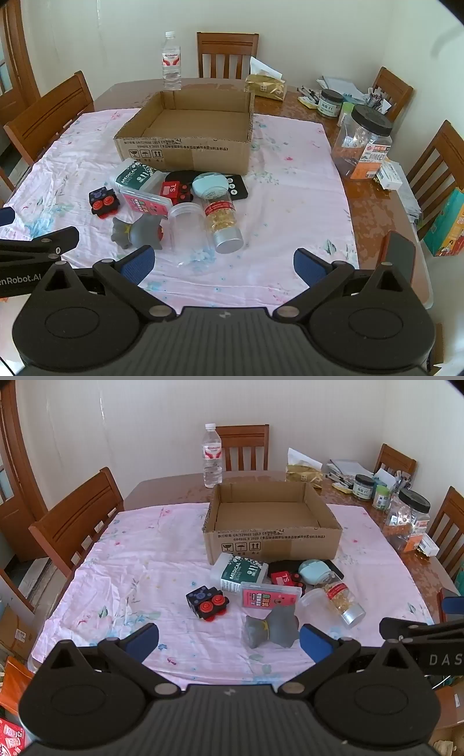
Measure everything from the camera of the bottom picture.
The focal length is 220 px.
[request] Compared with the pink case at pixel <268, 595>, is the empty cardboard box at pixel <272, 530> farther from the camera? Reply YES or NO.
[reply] YES.
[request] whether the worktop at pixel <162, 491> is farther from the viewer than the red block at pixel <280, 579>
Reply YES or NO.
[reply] YES.
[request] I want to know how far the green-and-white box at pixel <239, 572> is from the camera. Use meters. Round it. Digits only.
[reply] 0.33
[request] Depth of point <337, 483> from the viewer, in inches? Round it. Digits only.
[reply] 27
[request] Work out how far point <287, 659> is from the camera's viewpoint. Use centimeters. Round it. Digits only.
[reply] 27
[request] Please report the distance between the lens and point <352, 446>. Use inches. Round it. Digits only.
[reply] 47
